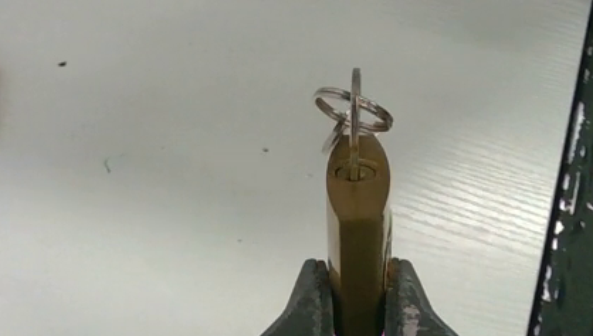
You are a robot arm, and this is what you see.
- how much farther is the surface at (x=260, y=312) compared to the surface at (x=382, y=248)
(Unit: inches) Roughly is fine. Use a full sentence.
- Seen from the camera, the surface at (x=260, y=312) lies further off than the surface at (x=382, y=248) by about 12 in.
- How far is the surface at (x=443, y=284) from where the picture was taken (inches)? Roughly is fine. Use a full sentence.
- Measured from the camera, the surface at (x=443, y=284) is 16 in away.
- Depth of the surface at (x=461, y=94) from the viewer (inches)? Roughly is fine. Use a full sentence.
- From where the picture was taken, the surface at (x=461, y=94) is about 17 in away.
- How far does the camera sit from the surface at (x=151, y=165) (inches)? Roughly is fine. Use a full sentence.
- The image puts the surface at (x=151, y=165) at a depth of 17 in.
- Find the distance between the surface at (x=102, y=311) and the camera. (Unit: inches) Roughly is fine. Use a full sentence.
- Relative to the camera, the surface at (x=102, y=311) sits at a depth of 16 in.
